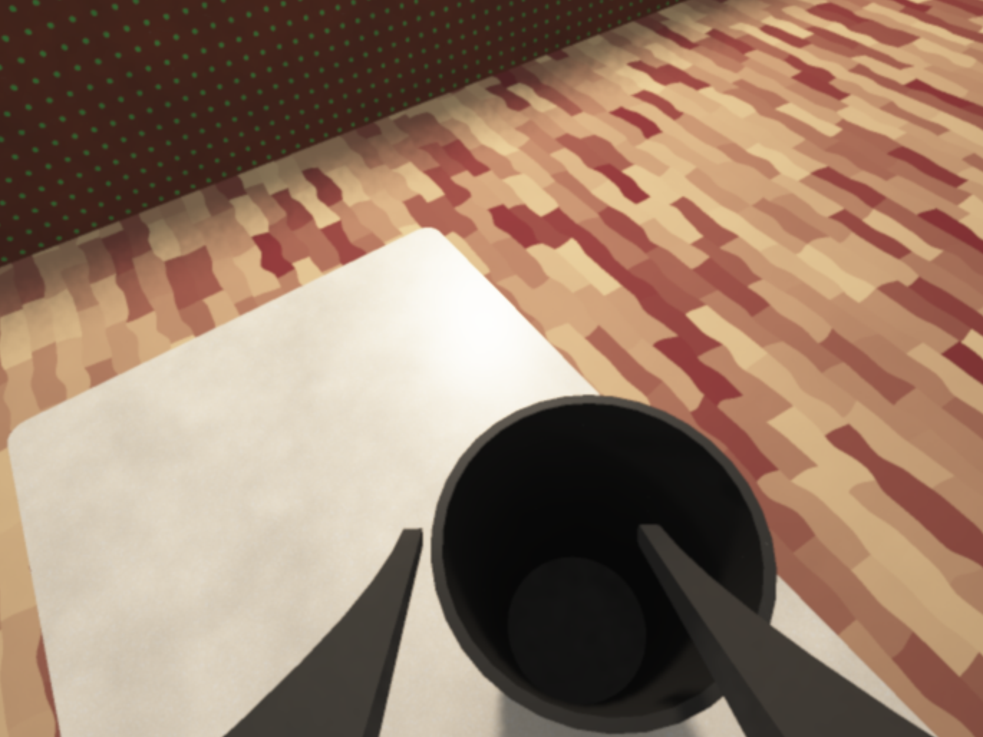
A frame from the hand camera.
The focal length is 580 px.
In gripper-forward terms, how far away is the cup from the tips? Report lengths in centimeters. 9.4 centimeters
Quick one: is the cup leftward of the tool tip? No
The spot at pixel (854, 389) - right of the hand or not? Yes
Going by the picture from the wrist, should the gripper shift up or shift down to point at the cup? Down
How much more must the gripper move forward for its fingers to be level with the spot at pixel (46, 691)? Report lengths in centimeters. 7.7 centimeters
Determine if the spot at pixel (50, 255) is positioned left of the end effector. Yes
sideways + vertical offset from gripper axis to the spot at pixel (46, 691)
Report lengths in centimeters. Left 18.6 centimeters, down 10.0 centimeters
